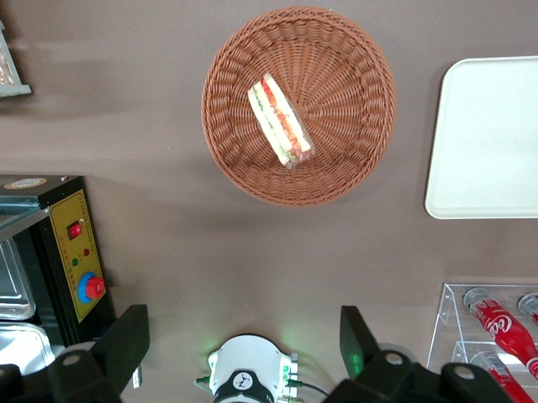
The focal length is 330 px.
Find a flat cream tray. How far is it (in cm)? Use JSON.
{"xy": [487, 134], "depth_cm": 53.6}
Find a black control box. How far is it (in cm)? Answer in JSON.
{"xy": [71, 243], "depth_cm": 57.5}
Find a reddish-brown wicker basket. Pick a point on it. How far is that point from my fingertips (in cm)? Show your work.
Where the fingertips would meet: at (247, 310), depth ≈ 16.3 cm
Reddish-brown wicker basket: at (353, 83), depth ≈ 50.8 cm
Ahead = object depth - fingertip depth = 50.8 - 16.3 = 34.5 cm
Right of the fingertips ≈ 14.1 cm
Down from the fingertips ≈ -24.4 cm
Straight-line distance = sqrt(ahead^2 + right^2 + down^2) = sqrt(34.5^2 + 14.1^2 + (-24.4)^2) = 44.5 cm
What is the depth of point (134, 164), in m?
0.593
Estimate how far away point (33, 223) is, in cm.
48.4
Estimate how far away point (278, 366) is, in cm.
68.5
